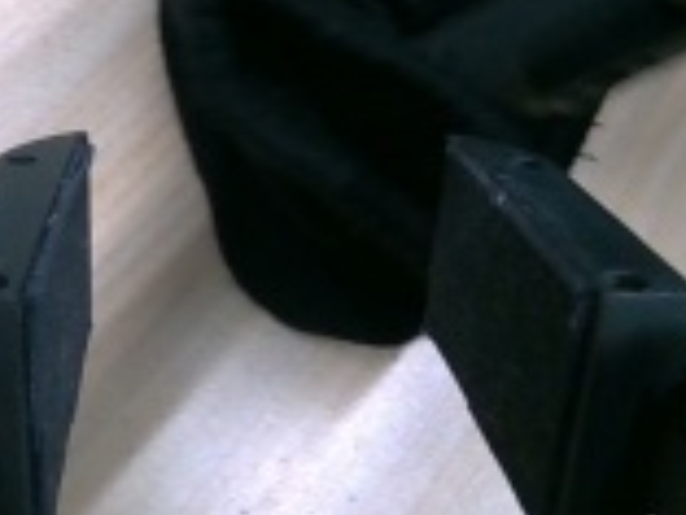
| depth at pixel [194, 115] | 5.6 inches |
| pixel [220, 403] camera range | 5.6 inches |
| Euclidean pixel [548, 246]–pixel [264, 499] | 3.0 inches |
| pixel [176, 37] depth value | 5.6 inches |
